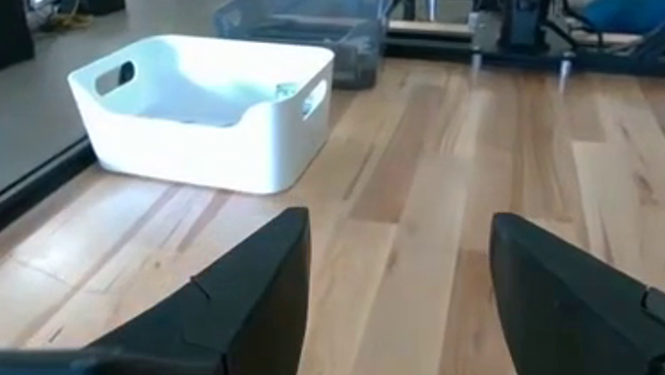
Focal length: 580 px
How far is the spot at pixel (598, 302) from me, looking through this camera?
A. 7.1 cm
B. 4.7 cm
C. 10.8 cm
A.
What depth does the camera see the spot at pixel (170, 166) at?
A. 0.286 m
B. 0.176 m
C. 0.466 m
C.
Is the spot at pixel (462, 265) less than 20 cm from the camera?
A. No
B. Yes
A.
